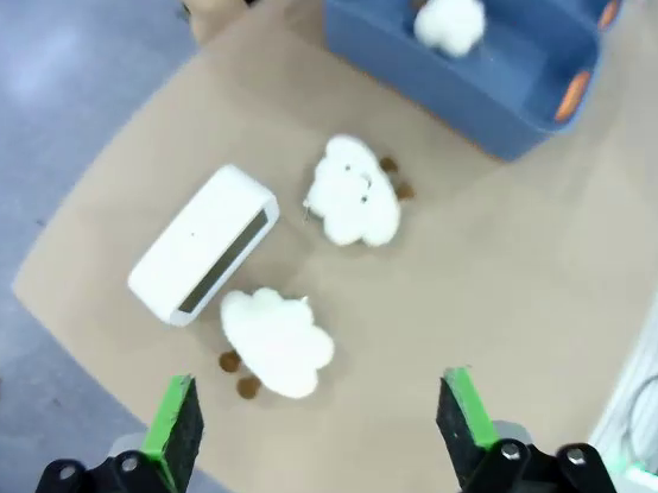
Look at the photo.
proximity winner the point at (24, 149) vs the point at (185, 283) - the point at (185, 283)
the white rounded plastic digital clock at (202, 246) camera range - 12.6 inches
greater camera distance (the point at (650, 399), the point at (409, 233)) - the point at (650, 399)
